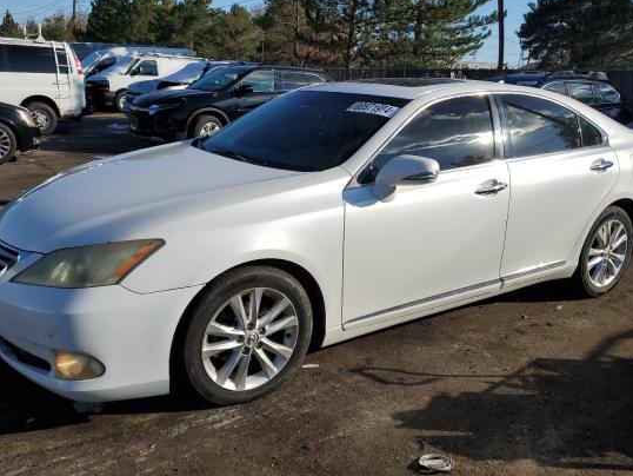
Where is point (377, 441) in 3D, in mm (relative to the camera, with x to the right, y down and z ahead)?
(284, 951, 3062)

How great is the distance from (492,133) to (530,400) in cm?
169

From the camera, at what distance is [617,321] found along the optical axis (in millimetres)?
4596

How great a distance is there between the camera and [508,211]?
4.14m

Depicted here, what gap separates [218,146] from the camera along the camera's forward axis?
14.2 feet

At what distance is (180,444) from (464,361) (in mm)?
1769

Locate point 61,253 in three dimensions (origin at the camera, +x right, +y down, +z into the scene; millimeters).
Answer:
(-1133, 71, 2929)

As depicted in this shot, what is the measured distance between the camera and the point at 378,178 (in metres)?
3.52

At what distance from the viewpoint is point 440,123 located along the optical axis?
4038 millimetres

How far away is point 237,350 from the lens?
325cm

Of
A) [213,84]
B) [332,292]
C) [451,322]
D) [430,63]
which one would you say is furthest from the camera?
[430,63]

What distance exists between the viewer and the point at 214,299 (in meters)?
3.07

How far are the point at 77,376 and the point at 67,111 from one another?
43.7 ft

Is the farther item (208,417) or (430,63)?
(430,63)

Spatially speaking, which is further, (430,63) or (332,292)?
(430,63)

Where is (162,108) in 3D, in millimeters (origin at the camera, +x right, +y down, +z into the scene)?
(-2694, -2260, 11591)

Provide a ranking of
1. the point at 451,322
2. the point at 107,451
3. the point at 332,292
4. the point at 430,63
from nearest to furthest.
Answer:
the point at 107,451, the point at 332,292, the point at 451,322, the point at 430,63

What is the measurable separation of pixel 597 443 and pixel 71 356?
2449mm

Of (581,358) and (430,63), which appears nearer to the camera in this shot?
(581,358)

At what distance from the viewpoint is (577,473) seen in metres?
2.87

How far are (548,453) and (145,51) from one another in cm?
2784

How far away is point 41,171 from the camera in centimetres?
1009

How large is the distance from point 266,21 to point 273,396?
53462 mm
